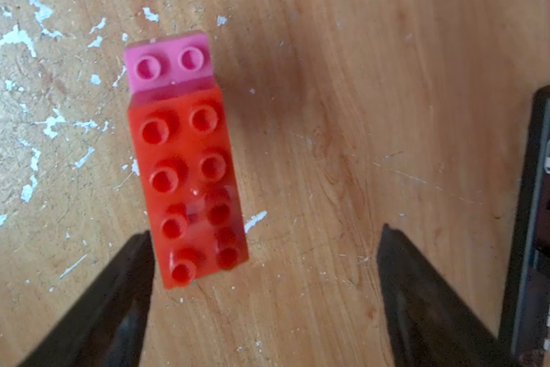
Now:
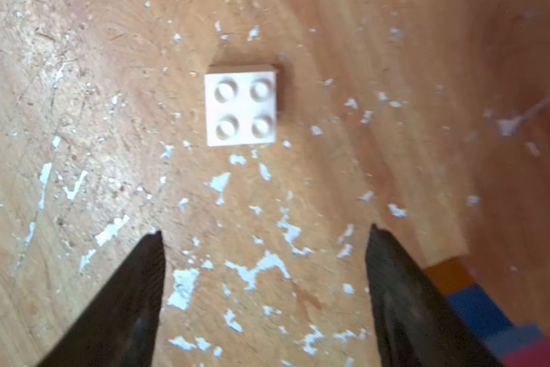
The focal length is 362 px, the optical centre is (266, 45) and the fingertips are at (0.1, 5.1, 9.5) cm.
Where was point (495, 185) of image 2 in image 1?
[242, 12]
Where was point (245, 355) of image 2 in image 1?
out of view
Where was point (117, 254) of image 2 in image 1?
out of view
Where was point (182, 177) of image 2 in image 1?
out of view
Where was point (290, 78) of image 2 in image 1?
out of view
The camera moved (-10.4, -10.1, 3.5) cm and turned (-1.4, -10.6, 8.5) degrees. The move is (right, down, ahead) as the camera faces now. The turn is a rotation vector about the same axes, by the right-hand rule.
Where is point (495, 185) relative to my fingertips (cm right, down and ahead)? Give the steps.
Match in image 1: (242, 12)
Lens distortion: small
Corrected for the turn = (242, 12) rotated by (1.4, 10.6, -8.5) degrees = (304, 2)
Parallax in x = 304 − 495 = -191 px
Pixels from centre = 304 − 266 = 38 px
Depth = (focal length × move right − pixels from centre × move ahead) / parallax = (362 × (-10.4) − 38 × 3.5) / (-191) = (-3764.8 − 133) / (-191) = -3897.8 / (-191) = 20.4 cm
Right of the camera ≈ 12.9 cm
Down from the camera ≈ 7.3 cm
From the fingertips = (right, down, depth) − fingertips = (12.9, 7.3, 20.4) − (0.1, 5.1, 9.5) = (12.8, 2.2, 10.9) cm
Between the fingers? no
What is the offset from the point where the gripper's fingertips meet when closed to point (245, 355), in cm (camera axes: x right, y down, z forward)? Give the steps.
Match in image 1: out of view, so can't triangulate
Depth ≈ 20.1 cm
Right of the camera ≈ -1.1 cm
Down from the camera ≈ 16.1 cm
From the fingertips = (right, down, depth) − fingertips = (-1.1, 16.1, 20.1) − (0.1, 5.1, 9.5) = (-1.2, 11.0, 10.6) cm
Between the fingers? no
